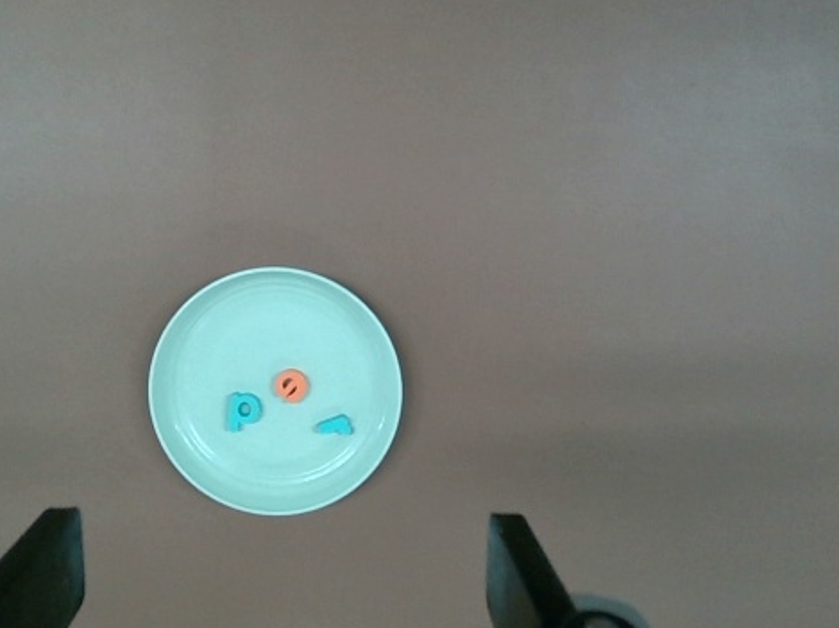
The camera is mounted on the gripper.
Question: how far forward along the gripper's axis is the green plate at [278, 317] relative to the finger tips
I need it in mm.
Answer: About 390 millimetres, forward only.

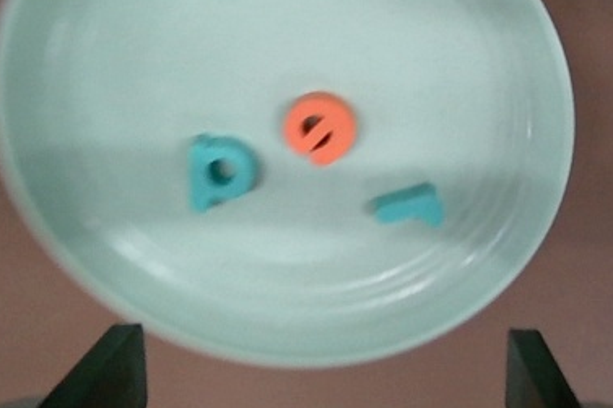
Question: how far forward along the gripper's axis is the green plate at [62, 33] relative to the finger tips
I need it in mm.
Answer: About 60 millimetres, forward only.

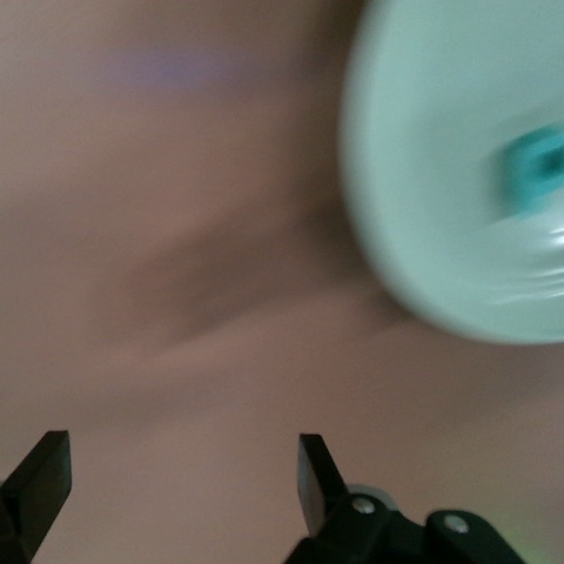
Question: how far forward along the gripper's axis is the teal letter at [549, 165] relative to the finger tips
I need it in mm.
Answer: About 14 millimetres, forward only.

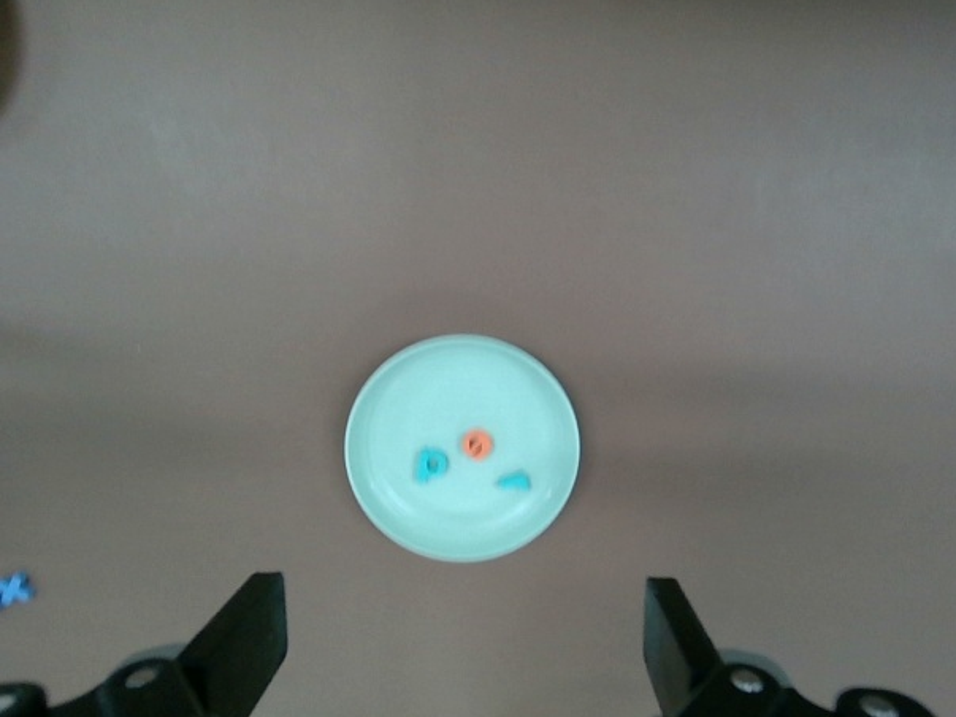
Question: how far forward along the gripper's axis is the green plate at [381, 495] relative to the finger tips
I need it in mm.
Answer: About 368 millimetres, forward only.

